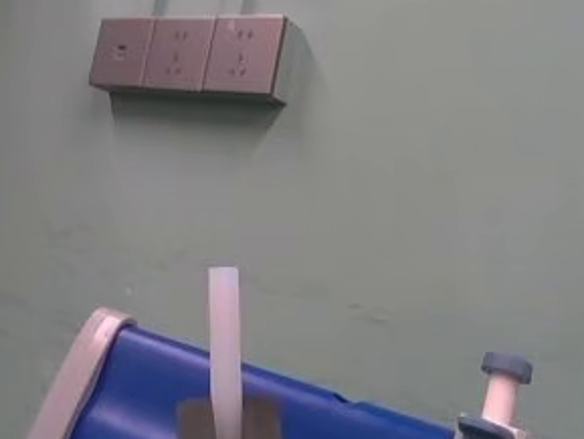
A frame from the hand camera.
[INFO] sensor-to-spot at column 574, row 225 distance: 70.7 centimeters
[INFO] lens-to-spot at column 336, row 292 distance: 79.8 centimeters
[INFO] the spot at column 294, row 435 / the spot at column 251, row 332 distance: 47.4 centimeters
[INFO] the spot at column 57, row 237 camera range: 98.8 centimeters
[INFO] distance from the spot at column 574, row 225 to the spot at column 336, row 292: 22.3 centimeters
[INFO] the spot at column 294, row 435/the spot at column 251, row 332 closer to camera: the spot at column 294, row 435
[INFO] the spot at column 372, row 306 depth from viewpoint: 78.0 centimeters
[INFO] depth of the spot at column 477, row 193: 74.9 centimeters
